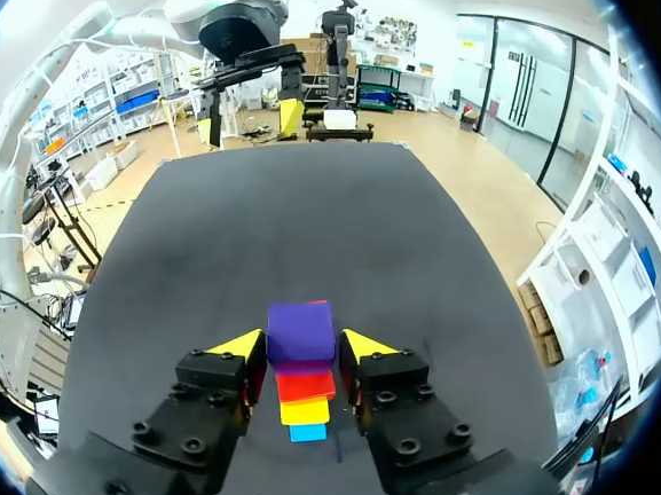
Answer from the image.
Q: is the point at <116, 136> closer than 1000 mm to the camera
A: No.
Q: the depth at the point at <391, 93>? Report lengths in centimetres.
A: About 339.2 cm.
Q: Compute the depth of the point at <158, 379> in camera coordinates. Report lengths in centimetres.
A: About 19.0 cm.
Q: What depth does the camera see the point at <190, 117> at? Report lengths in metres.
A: About 2.993 m.
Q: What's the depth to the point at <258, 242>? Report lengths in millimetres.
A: About 342 mm.
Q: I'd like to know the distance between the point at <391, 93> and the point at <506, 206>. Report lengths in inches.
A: About 108.7 in.
